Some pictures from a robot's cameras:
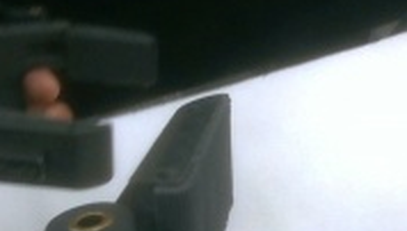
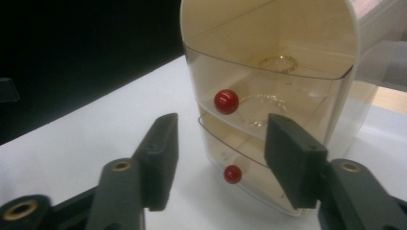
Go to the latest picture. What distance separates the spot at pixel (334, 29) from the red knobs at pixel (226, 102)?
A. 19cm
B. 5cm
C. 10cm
A
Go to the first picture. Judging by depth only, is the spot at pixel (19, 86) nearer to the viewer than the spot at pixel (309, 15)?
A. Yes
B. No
A
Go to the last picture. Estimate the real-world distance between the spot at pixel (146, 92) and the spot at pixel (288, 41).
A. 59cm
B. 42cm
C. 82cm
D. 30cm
D
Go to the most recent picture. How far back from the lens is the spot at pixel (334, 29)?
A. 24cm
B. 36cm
A
